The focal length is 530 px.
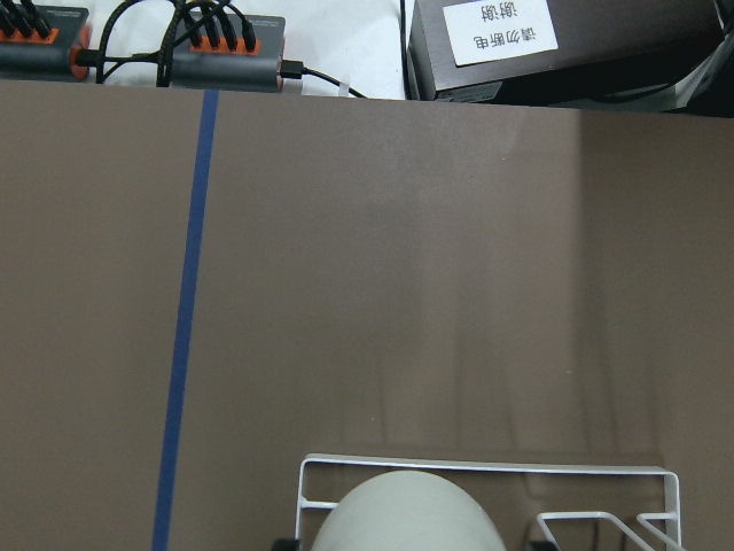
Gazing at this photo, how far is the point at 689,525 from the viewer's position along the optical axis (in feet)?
1.077

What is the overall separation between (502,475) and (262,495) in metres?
0.151

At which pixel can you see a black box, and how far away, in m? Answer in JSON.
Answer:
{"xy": [551, 46], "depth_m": 0.404}

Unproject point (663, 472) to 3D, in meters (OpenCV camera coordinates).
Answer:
(0.182, 0.123, 0.327)

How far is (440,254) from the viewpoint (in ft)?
1.145

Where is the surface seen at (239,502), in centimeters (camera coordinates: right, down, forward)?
(-8.0, 14.2, 32.9)

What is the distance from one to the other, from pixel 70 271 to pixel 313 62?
269 mm

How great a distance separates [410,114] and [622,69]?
0.190m

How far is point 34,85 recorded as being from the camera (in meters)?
0.362

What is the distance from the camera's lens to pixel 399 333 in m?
0.343

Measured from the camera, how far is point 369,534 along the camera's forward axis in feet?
0.499

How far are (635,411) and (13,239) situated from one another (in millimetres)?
420

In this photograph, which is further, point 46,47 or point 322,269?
point 46,47

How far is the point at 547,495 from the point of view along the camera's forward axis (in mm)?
329

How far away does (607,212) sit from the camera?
35.2 cm

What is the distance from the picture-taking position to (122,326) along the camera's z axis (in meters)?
0.343

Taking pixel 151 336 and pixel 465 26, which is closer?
pixel 151 336

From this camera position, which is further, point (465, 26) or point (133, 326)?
point (465, 26)
